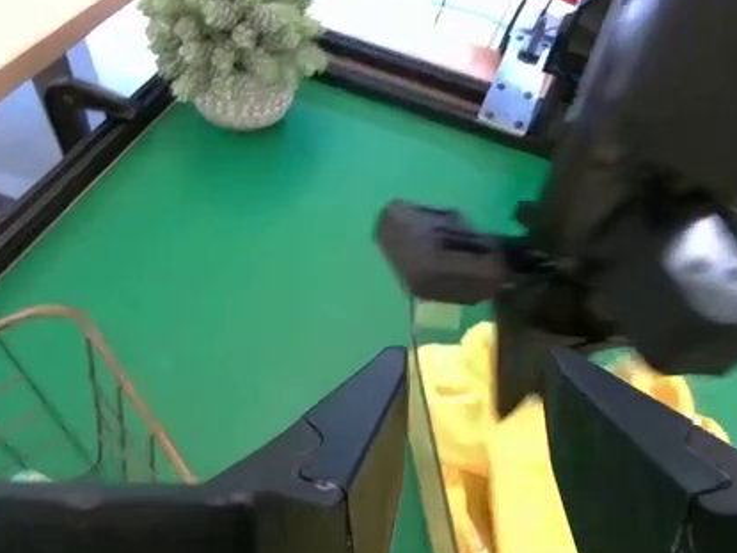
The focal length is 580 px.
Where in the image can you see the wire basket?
[4, 392]

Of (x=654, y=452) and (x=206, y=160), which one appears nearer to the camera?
(x=654, y=452)

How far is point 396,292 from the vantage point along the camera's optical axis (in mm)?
453

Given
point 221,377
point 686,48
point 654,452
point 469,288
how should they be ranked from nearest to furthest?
point 654,452, point 686,48, point 469,288, point 221,377

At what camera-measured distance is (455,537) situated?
30.9cm

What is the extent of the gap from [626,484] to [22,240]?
468 mm

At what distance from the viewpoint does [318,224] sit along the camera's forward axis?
486 millimetres

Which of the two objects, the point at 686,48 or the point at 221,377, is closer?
the point at 686,48

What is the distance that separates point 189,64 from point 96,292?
0.19 metres

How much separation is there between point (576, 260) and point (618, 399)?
0.465 ft

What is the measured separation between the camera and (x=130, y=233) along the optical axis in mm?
458

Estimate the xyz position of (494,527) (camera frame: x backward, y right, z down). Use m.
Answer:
(-0.290, 0.065, 0.128)

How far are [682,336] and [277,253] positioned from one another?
1.089 feet

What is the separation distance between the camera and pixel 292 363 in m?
0.41

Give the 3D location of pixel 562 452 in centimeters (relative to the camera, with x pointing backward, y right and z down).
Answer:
(-9.1, 3.1, 2.8)

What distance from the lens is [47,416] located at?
367 mm

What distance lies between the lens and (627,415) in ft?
0.24

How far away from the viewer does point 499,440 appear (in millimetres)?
301
